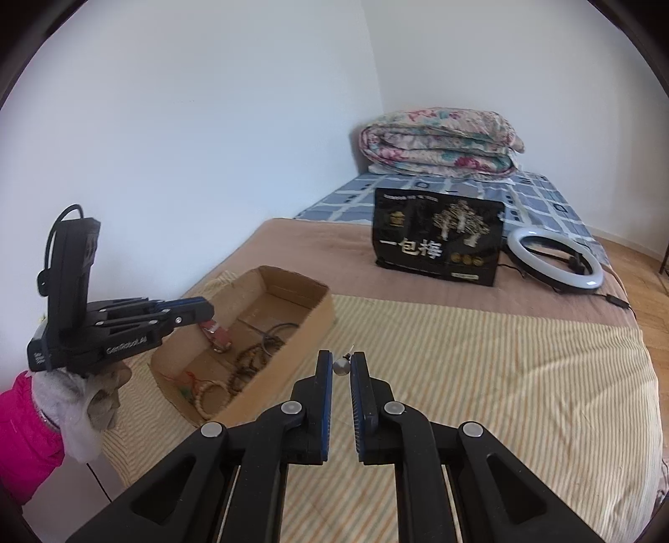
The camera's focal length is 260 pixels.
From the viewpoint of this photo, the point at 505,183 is 88.6 centimeters away.
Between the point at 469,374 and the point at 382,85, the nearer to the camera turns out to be the point at 469,374.
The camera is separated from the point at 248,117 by 58.0 centimeters.
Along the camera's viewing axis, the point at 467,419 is 23.5 centimeters out.
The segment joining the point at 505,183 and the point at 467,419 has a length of 108.3 centimeters.
